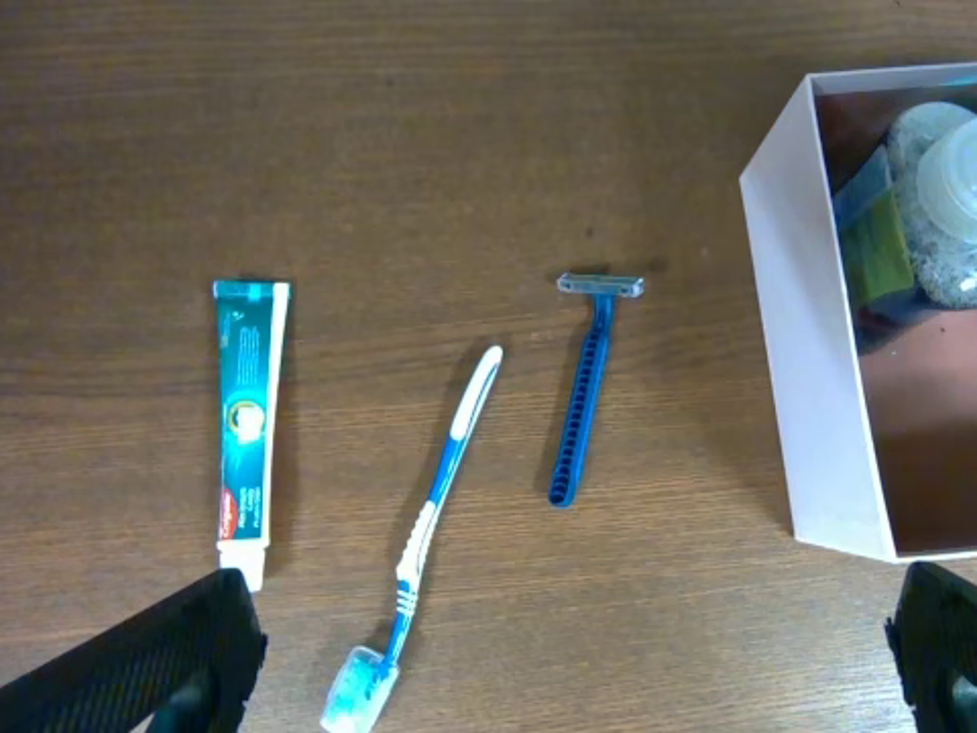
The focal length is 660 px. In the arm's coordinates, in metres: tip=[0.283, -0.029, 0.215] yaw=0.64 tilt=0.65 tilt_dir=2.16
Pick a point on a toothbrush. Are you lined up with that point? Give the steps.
Toothbrush: pixel (369, 672)
Spot straight below the gripper: (562, 531)
Offset right in the picture ≈ -0.085 m
Offset up in the picture ≈ -0.062 m
Picture right, in the arm's axes = (cos(yaw), sin(yaw)) = (cos(0.64), sin(0.64)) = (0.802, 0.597)
Picture up, in the arm's axes = (-sin(yaw), cos(yaw)) = (-0.597, 0.802)
Move = offset right × picture right + offset up × picture up = -0.085 × (0.802, 0.597) + (-0.062) × (-0.597, 0.802) = (-0.031, -0.100) m
Goal = tip + move = (0.283, -0.029) + (-0.031, -0.100) = (0.252, -0.129) m
Length of the move = √((-0.031)² + (-0.100)²) = 0.105 m
Lined up (within 0.02 m)? 0.105 ≥ 0.02, so no
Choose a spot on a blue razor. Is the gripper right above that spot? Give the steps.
Blue razor: pixel (605, 286)
Spot straight below the gripper: (562, 531)
Offset right in the picture ≈ 0.020 m
Offset up in the picture ≈ 0.119 m
Picture right, in the arm's axes = (cos(yaw), sin(yaw)) = (cos(0.64), sin(0.64)) = (0.802, 0.597)
Picture up, in the arm's axes = (-sin(yaw), cos(yaw)) = (-0.597, 0.802)
Move = offset right × picture right + offset up × picture up = 0.020 × (0.802, 0.597) + 0.119 × (-0.597, 0.802) = (-0.055, 0.107) m
Goal = tip + move = (0.283, -0.029) + (-0.055, 0.107) = (0.228, 0.078) m
Length of the move = √((-0.055)² + 0.107²) = 0.120 m
Lined up (within 0.02 m)? 0.120 ≥ 0.02, so no
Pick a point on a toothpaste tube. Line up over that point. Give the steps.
Toothpaste tube: pixel (251, 304)
Spot straight below the gripper: (562, 531)
Offset right in the picture ≈ -0.151 m
Offset up in the picture ≈ 0.105 m
Picture right, in the arm's axes = (cos(yaw), sin(yaw)) = (cos(0.64), sin(0.64)) = (0.802, 0.597)
Picture up, in the arm's axes = (-sin(yaw), cos(yaw)) = (-0.597, 0.802)
Move = offset right × picture right + offset up × picture up = -0.151 × (0.802, 0.597) + 0.105 × (-0.597, 0.802) = (-0.184, -0.006) m
Goal = tip + move = (0.283, -0.029) + (-0.184, -0.006) = (0.099, -0.035) m
Length of the move = √((-0.184)² + (-0.006)²) = 0.184 m
Lined up before moving (within 0.02 m)? 0.184 ≥ 0.02, so no
